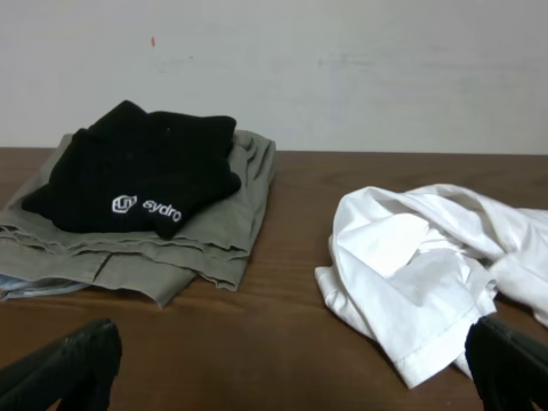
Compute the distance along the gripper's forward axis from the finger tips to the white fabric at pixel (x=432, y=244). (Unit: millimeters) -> 224 millimetres.
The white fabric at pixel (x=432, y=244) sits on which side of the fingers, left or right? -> Right.
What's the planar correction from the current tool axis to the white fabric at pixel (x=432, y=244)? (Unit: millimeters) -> Right: 127 millimetres, down: 112 millimetres.
